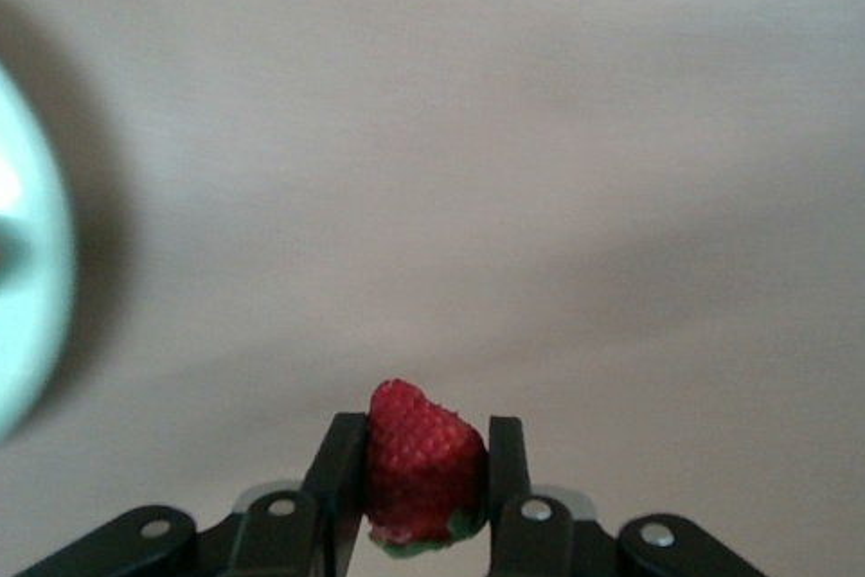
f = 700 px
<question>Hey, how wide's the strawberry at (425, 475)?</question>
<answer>2.4 cm</answer>
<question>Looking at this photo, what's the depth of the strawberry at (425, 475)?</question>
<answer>13.6 cm</answer>
